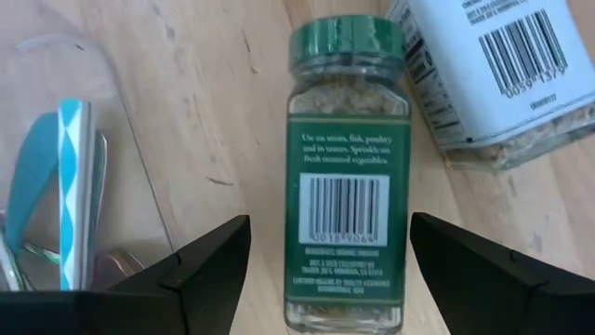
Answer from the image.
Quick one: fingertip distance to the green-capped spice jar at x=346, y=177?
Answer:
2.1 centimeters
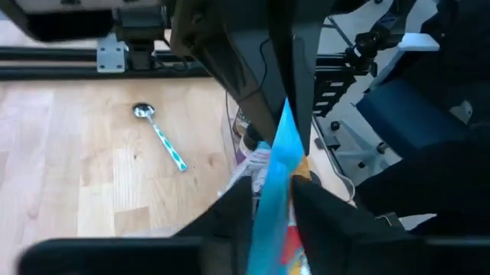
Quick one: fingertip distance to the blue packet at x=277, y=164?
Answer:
1.0 centimeters
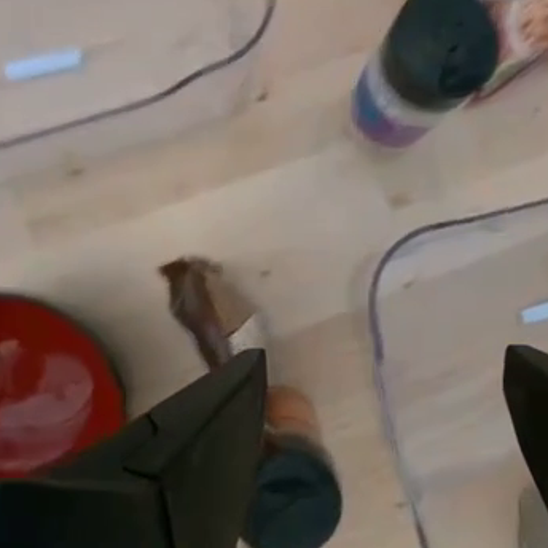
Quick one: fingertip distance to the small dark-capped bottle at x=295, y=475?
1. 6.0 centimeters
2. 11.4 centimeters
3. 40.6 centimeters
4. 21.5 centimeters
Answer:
2. 11.4 centimeters
